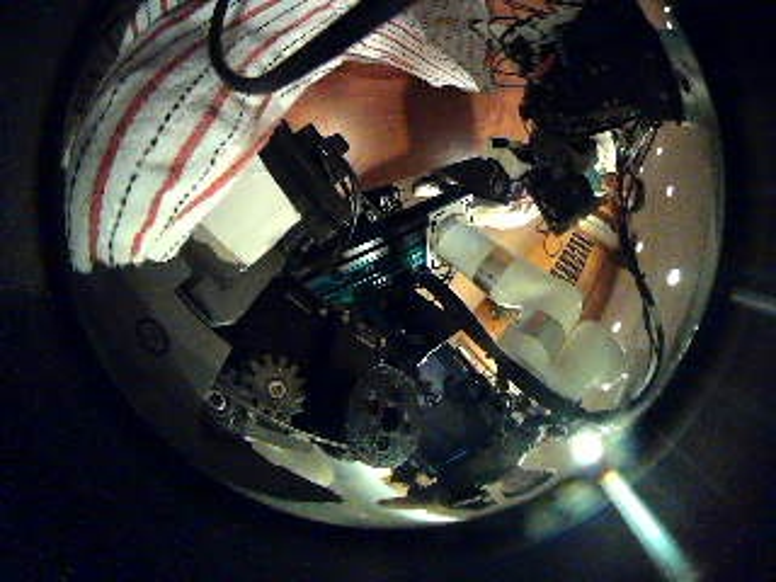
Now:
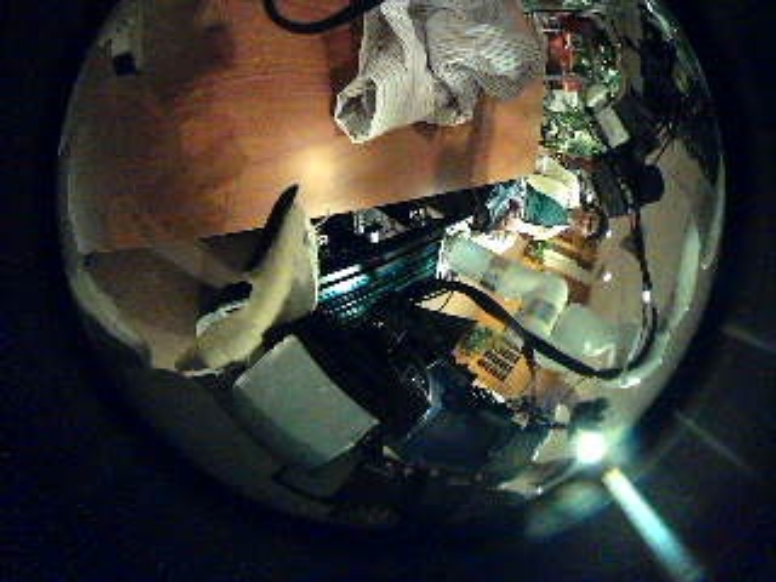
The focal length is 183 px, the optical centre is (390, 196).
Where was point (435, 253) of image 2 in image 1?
[420, 243]
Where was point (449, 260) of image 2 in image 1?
[438, 252]
